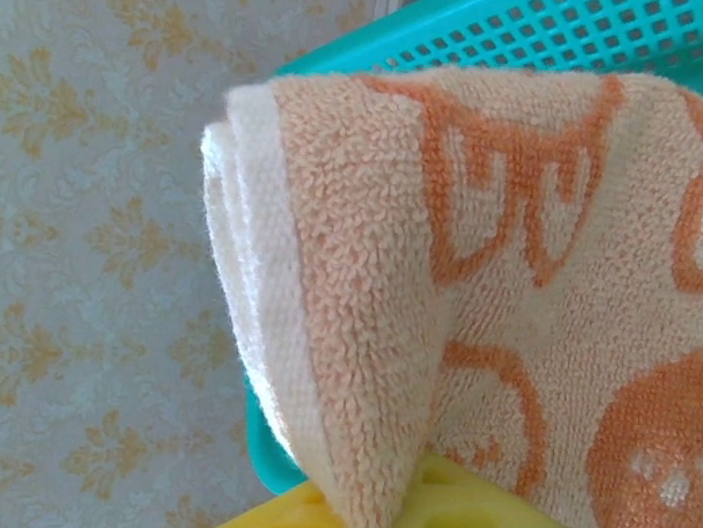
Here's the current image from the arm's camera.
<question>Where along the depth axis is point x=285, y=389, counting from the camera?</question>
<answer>About 6.9 cm.</answer>
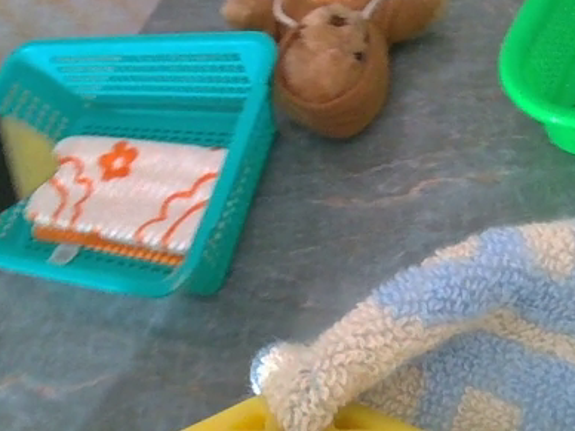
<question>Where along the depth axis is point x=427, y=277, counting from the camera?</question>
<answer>About 8.2 cm.</answer>
